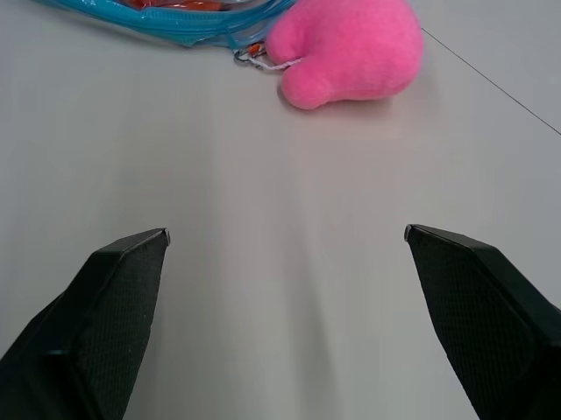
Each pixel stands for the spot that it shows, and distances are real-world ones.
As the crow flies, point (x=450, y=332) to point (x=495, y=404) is 1.7 centimetres.
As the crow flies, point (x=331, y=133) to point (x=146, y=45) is 15.2 centimetres.
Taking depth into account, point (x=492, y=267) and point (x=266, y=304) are 12.4 centimetres apart.
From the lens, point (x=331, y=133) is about 23.2 centimetres away.
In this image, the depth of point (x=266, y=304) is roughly 17.7 centimetres.
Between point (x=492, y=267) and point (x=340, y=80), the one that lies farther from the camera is point (x=340, y=80).
